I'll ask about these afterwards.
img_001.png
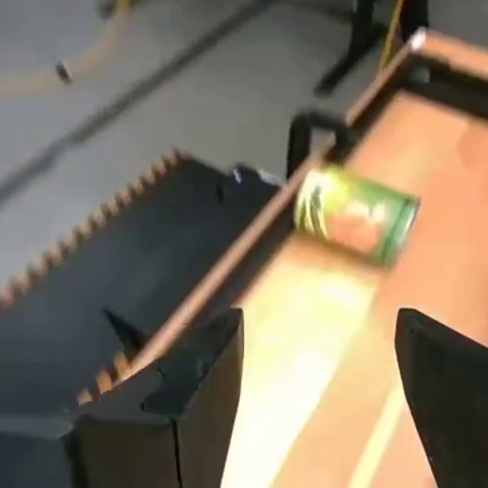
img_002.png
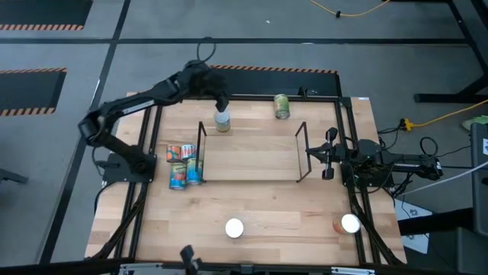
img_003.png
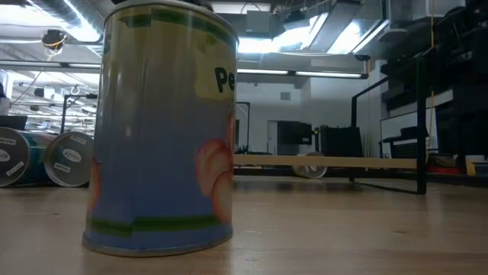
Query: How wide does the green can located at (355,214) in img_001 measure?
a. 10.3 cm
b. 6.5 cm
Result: b
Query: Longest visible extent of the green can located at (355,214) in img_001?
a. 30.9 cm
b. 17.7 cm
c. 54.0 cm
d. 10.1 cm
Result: d
